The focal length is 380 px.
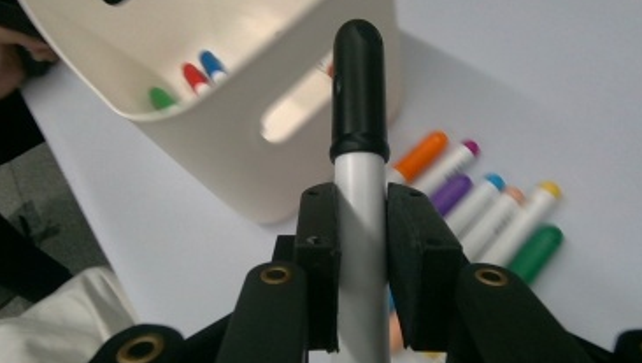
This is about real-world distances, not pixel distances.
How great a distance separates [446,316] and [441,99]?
0.897 ft

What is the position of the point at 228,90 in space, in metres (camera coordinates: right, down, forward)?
(-0.042, -0.042, 0.176)

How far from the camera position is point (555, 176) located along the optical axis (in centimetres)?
26.1

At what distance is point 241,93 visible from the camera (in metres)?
0.181

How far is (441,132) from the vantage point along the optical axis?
0.938 feet

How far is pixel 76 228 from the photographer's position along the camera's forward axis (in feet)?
4.249

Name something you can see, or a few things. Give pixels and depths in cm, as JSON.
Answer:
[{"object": "black-capped marker", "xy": [358, 107], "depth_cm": 10.3}]

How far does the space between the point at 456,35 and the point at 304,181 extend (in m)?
0.205

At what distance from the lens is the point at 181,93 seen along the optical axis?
39.4 cm

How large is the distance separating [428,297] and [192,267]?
0.264 metres

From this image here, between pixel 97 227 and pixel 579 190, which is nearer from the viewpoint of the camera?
pixel 579 190

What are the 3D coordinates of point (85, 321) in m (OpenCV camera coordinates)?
(-0.241, 0.143, 0.386)

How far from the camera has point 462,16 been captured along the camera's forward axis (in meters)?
0.356

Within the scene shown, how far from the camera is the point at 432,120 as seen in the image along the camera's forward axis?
1.014 feet

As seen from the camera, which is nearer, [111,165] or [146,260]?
[146,260]

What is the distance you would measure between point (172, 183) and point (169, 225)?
0.139ft

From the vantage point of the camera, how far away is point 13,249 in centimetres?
49.8

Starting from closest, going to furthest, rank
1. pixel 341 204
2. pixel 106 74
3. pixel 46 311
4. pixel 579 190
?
pixel 341 204
pixel 579 190
pixel 106 74
pixel 46 311
